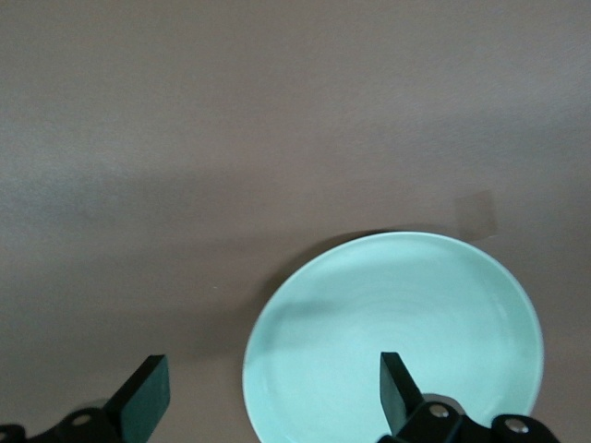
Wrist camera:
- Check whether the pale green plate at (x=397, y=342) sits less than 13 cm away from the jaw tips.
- Yes
